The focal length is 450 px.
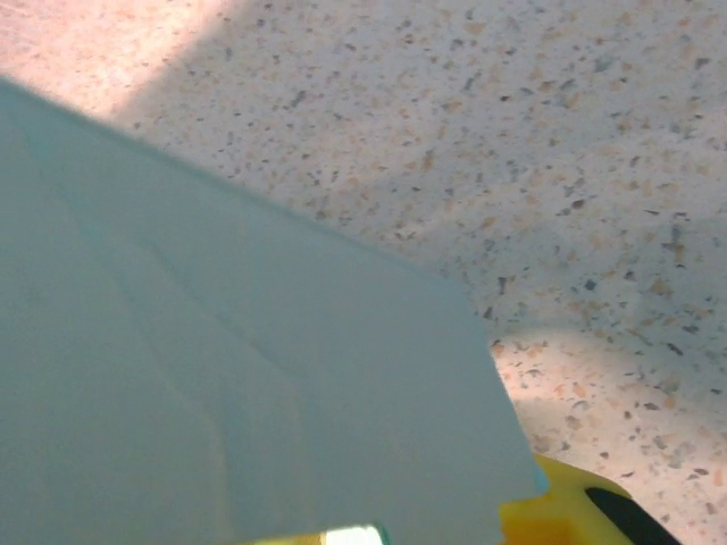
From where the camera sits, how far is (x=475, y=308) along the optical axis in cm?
12.6

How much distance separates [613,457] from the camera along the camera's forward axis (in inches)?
4.22

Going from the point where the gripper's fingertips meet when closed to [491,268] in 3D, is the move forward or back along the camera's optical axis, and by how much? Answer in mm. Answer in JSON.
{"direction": "forward", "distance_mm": 30}

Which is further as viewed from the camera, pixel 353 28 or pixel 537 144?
pixel 353 28

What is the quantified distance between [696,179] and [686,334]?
0.034 meters

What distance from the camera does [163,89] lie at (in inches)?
8.18

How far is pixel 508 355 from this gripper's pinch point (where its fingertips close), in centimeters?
4.9

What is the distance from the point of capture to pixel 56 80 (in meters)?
0.271

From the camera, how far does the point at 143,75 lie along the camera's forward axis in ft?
0.711

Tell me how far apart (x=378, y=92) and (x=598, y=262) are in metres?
0.084

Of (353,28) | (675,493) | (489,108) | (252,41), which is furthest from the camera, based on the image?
(252,41)

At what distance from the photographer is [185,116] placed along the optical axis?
199 millimetres

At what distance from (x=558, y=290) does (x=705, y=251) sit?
3.2 cm

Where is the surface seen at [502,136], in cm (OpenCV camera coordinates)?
(3.7, -3.8, 12.0)

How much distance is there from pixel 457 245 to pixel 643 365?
2.16 inches

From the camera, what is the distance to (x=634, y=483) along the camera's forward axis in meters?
0.105

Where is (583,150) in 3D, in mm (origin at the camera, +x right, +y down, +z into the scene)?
(54, -31, 109)

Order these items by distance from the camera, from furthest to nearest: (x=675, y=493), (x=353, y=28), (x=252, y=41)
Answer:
(x=252, y=41) → (x=353, y=28) → (x=675, y=493)

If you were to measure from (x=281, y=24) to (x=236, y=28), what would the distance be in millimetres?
25

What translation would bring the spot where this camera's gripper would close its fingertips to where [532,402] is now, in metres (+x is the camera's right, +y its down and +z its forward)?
(0.043, -0.001, 0.025)

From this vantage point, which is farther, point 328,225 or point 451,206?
point 328,225

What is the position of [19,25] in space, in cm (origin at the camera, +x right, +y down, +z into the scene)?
(-23.4, -17.0, 29.9)

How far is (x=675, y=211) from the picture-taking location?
0.099m

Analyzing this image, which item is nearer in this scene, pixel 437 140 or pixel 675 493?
pixel 675 493

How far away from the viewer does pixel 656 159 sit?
0.101m

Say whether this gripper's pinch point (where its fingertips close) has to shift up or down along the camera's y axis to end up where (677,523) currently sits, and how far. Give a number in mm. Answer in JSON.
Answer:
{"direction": "down", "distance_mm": 22}

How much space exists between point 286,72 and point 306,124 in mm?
23
